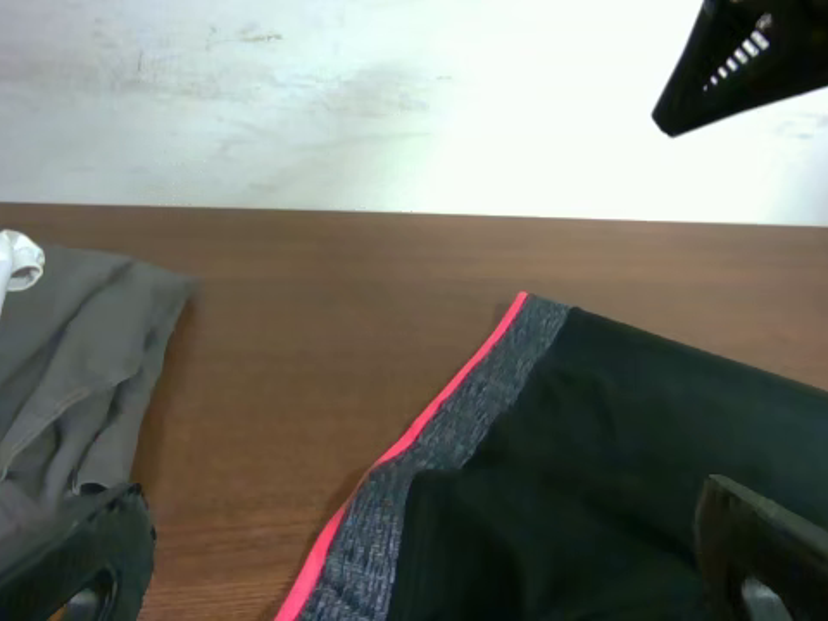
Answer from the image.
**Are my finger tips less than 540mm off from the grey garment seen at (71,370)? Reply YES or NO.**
YES

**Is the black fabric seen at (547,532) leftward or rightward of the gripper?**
In the photo, the black fabric seen at (547,532) is found to the right of the gripper.

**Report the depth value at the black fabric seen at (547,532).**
The estimated depth of the black fabric seen at (547,532) from the camera is 290mm.

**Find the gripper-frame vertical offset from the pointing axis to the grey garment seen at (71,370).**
The gripper's vertical error to the grey garment seen at (71,370), expressed in its own frame, is 85mm down.

